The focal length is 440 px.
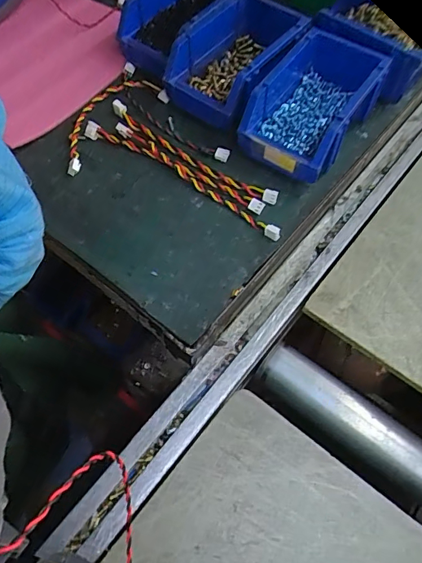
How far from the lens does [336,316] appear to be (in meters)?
0.448

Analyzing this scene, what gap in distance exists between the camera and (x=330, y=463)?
38.1 cm

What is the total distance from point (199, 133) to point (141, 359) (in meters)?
0.430

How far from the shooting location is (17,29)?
0.626 m

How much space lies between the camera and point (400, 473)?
1.309 ft

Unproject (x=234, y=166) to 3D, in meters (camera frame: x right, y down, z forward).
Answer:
(0.027, -0.133, 0.515)

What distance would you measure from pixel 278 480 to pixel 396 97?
0.499 metres

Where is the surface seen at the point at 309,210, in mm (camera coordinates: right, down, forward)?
(108, -78, 488)

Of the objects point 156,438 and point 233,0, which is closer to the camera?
point 156,438

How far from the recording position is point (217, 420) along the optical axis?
0.395 m

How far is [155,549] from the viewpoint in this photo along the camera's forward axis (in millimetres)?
346

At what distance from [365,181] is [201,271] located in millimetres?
240

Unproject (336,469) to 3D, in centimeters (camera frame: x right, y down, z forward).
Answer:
(10.7, 15.9, 37.8)

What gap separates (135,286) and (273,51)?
35.2 centimetres

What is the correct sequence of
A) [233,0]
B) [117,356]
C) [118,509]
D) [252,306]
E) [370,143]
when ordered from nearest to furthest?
[118,509]
[252,306]
[370,143]
[233,0]
[117,356]

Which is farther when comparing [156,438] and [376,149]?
[376,149]

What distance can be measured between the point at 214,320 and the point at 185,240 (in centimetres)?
10.1

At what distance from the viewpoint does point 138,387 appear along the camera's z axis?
814 mm

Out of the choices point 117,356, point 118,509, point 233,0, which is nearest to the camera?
point 118,509

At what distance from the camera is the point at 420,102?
1.979 feet

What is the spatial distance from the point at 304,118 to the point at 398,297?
9.65 inches

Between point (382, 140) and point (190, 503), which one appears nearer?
point (190, 503)

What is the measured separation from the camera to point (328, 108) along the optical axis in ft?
1.829
